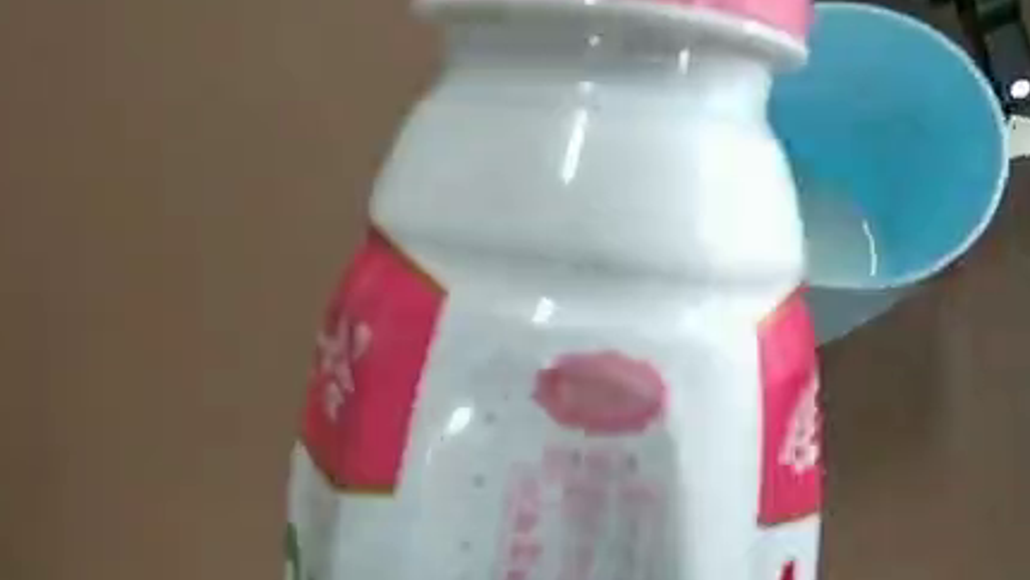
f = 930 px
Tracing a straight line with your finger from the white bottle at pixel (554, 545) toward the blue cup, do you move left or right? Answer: right
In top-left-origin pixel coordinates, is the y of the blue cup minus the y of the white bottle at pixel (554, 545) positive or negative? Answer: negative
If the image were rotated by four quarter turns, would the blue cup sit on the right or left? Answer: right
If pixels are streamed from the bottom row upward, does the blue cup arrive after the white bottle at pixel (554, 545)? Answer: yes
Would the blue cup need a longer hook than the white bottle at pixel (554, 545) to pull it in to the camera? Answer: yes
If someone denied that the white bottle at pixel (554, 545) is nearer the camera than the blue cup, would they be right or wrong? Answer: wrong
